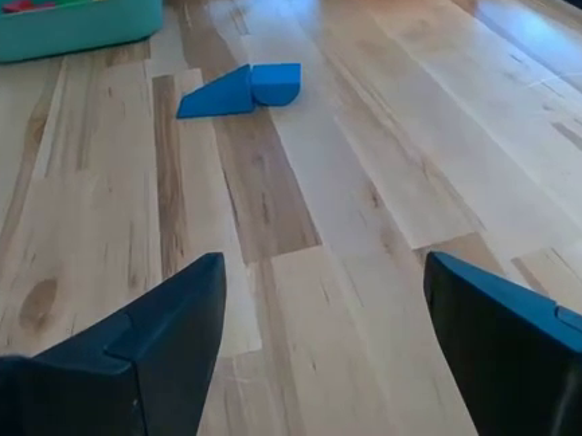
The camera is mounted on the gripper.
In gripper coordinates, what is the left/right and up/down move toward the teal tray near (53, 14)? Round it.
23 cm left and 7 cm up

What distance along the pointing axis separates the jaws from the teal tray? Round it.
34 cm

